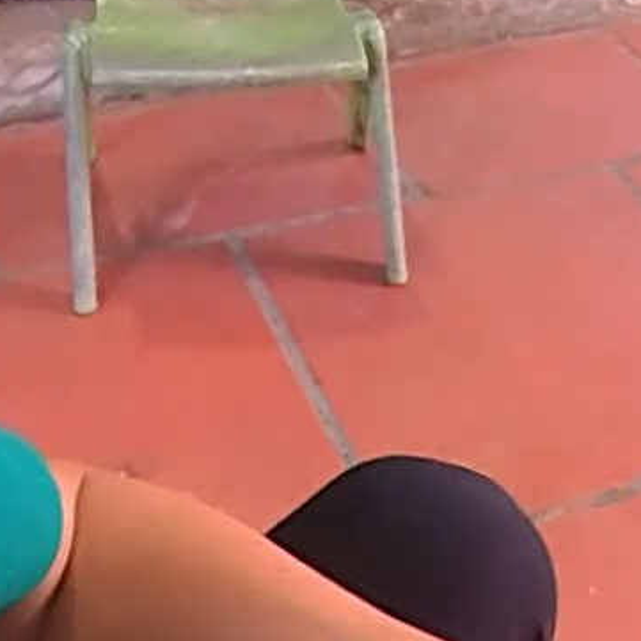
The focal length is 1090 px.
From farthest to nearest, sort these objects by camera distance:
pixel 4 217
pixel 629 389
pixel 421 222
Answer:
pixel 4 217, pixel 421 222, pixel 629 389

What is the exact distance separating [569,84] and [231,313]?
0.720 m

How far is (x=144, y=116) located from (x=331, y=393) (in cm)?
60.2

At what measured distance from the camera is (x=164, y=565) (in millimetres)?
372

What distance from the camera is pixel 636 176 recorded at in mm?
1384

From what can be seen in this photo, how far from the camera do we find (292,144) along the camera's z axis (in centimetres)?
145.7

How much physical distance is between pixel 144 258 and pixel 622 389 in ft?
1.728

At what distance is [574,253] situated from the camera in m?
1.219

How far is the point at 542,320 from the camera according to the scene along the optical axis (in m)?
1.135

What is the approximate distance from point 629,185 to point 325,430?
1.924 feet

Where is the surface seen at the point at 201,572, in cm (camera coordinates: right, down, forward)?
(-3.7, 7.9, 36.0)

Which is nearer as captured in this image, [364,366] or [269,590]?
[269,590]

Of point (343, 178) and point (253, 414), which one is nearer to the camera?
point (253, 414)

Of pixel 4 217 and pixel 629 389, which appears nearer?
pixel 629 389

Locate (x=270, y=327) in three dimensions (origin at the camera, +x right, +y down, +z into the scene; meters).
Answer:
(-0.050, 0.007, 1.127)

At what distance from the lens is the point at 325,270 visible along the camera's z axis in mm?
1204

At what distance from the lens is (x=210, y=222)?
1.306m

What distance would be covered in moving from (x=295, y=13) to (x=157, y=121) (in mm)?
372

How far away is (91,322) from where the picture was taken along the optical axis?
45.31 inches

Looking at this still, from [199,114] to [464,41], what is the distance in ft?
1.454

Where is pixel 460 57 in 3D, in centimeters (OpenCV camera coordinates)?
(21.1, -39.8, 162.2)

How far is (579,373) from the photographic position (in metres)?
1.045

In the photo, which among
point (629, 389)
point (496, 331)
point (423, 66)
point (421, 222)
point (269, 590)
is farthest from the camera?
point (423, 66)
